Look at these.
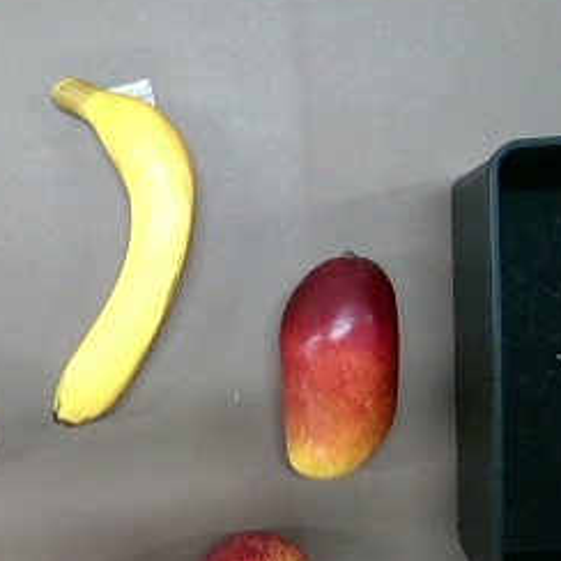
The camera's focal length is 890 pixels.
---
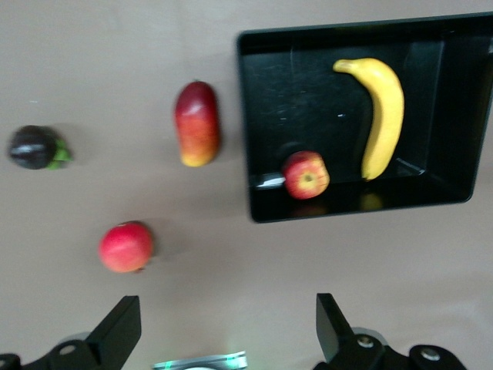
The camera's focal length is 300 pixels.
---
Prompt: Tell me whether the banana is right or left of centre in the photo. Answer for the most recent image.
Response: right

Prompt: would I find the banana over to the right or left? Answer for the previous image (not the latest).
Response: left

